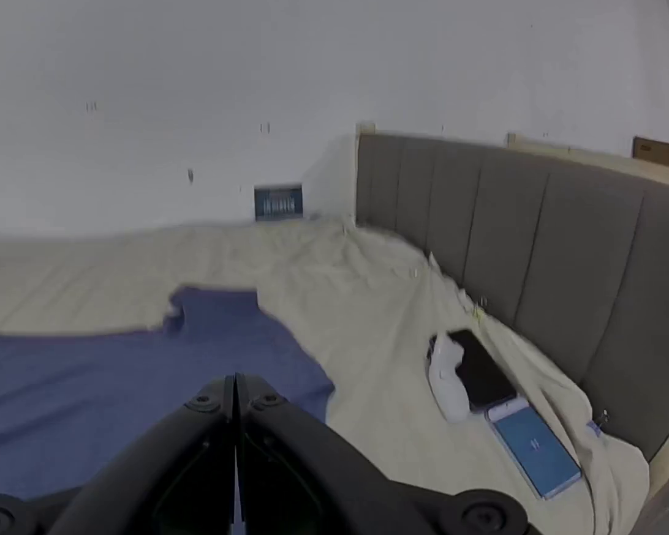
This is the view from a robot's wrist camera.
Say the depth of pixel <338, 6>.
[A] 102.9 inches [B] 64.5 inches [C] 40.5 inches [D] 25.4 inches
[C]

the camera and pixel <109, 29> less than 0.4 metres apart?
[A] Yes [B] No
[B]

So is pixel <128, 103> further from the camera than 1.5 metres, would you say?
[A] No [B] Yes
[A]

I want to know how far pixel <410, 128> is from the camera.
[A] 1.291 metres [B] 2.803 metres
[A]

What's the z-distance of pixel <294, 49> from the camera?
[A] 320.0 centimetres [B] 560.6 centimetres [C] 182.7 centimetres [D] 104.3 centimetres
[D]

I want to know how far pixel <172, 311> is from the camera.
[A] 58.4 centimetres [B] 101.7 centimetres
[A]

